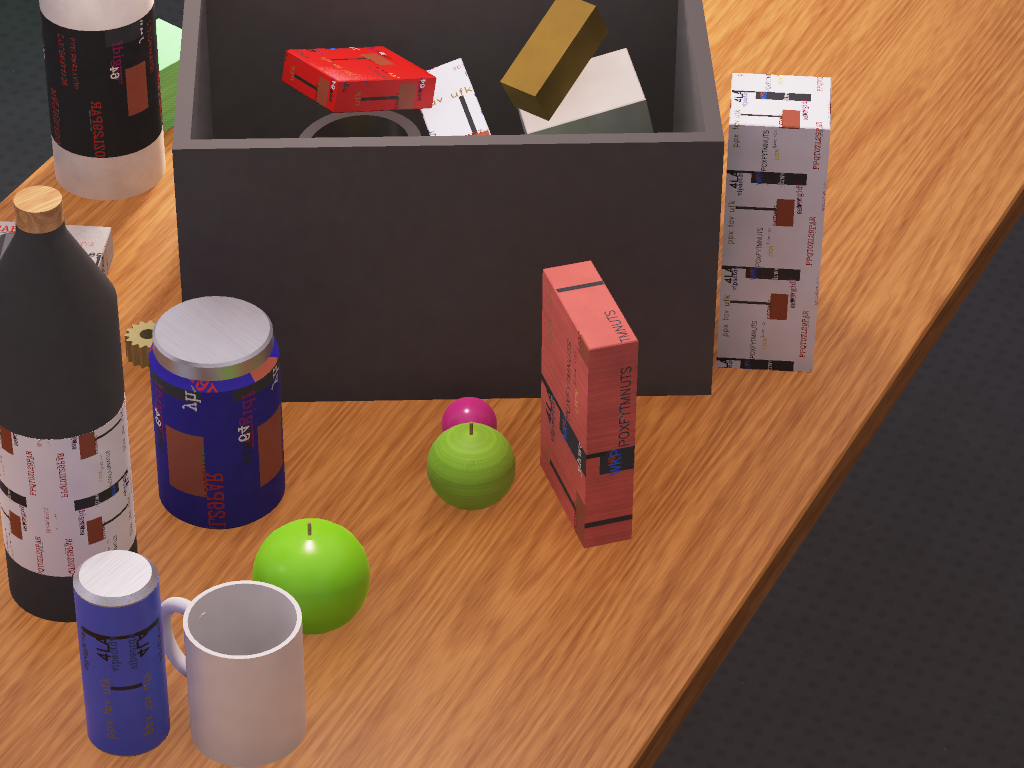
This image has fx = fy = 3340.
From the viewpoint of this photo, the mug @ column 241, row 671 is 2.1 m away.
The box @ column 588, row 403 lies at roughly 2.2 m from the camera.
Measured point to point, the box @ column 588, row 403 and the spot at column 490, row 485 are 0.1 m apart.
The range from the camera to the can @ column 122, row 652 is 2.1 m.
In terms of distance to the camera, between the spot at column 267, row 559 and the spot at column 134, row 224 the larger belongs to the spot at column 134, row 224.
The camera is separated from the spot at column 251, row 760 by 2.1 m.
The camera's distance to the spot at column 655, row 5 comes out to 2.5 m.
